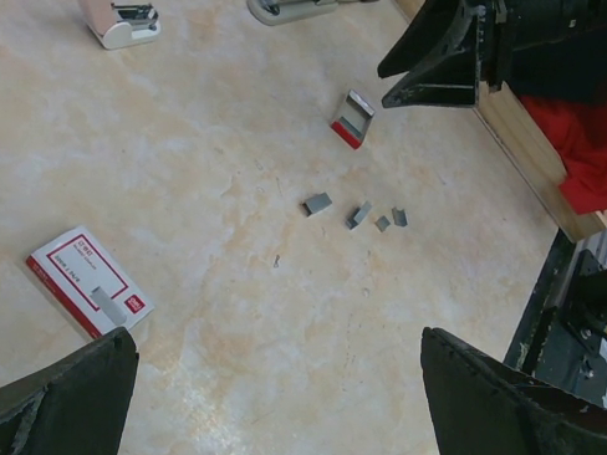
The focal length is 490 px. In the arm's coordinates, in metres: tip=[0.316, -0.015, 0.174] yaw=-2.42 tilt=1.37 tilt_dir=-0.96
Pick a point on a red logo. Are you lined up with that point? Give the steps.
Red logo: at (133, 302)
Where the gripper would land if lowered straight down: (140, 428)
Gap right in the picture ≈ -0.018 m
Gap up in the picture ≈ 0.070 m
Picture right, in the arm's axes = (cos(yaw), sin(yaw)) = (cos(-2.42), sin(-2.42)) = (-0.751, -0.661)
Picture up, in the arm's axes = (-sin(yaw), cos(yaw)) = (0.661, -0.751)
Move = gap right × picture right + gap up × picture up = -0.018 × (-0.751, -0.661) + 0.070 × (0.661, -0.751) = (0.060, -0.041) m
Goal = tip + move = (0.316, -0.015) + (0.060, -0.041) = (0.376, -0.056) m
Distance to move = √(0.060² + (-0.041)²) = 0.073 m
Lined up (within 0.02 m)? 0.073 ≥ 0.02, so no
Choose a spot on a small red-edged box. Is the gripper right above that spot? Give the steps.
Small red-edged box: at (77, 271)
Where the gripper would land if lowered straight down: (140, 428)
Gap right in the picture ≈ -0.053 m
Gap up in the picture ≈ 0.081 m
Picture right, in the arm's axes = (cos(yaw), sin(yaw)) = (cos(-2.42), sin(-2.42)) = (-0.751, -0.661)
Picture up, in the arm's axes = (-sin(yaw), cos(yaw)) = (0.661, -0.751)
Move = gap right × picture right + gap up × picture up = -0.053 × (-0.751, -0.661) + 0.081 × (0.661, -0.751) = (0.093, -0.026) m
Goal = tip + move = (0.316, -0.015) + (0.093, -0.026) = (0.409, -0.041) m
Distance to move = √(0.093² + (-0.026)²) = 0.097 m
Lined up (within 0.02 m)? 0.097 ≥ 0.02, so no
